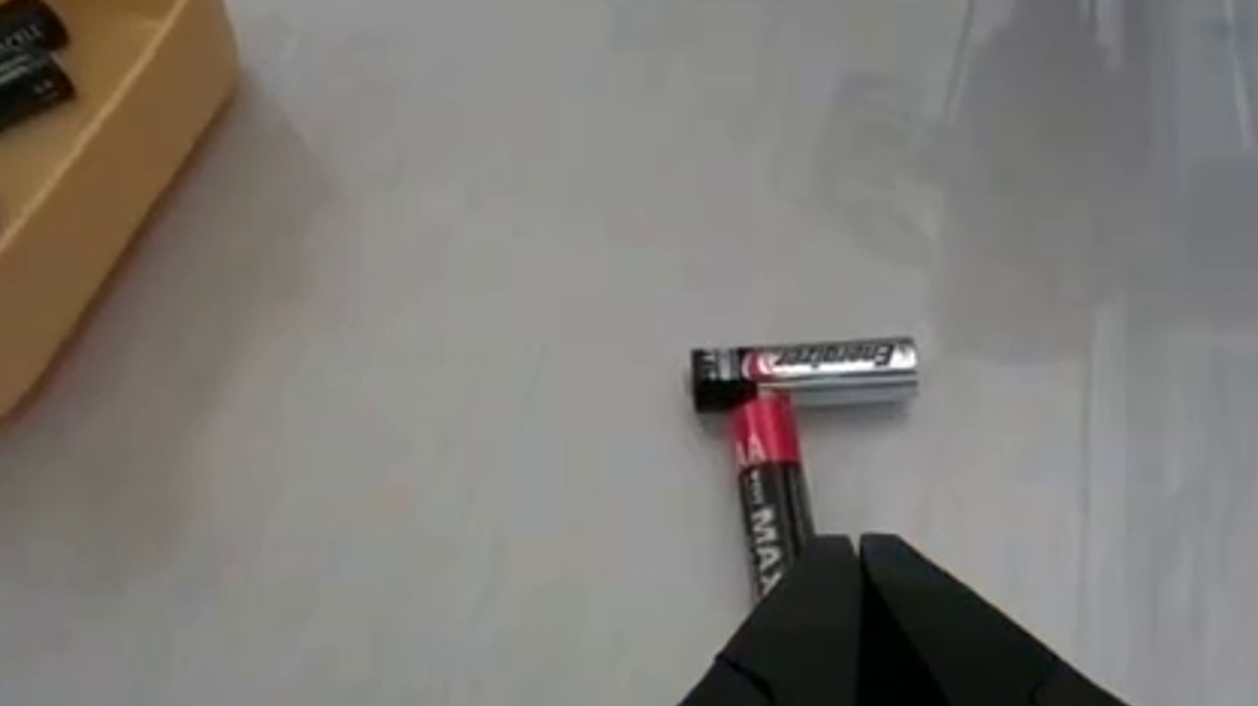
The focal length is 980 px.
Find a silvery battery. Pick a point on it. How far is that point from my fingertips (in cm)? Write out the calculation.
Where the fingertips would meet: pixel (848, 581), depth ≈ 11.0 cm
Silvery battery: pixel (834, 372), depth ≈ 20.8 cm
Forward = object depth − fingertip depth = 20.8 − 11.0 = 9.8 cm
Right of the fingertips ≈ 0.6 cm
Down from the fingertips ≈ -2.7 cm
Total distance = √(forward² + right² + down²) = √(9.8² + 0.6² + (-2.7)²) = 10.2 cm
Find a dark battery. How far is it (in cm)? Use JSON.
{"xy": [773, 502], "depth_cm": 19.2}
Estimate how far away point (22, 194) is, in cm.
23.8
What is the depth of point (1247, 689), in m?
0.188
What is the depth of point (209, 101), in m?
0.245
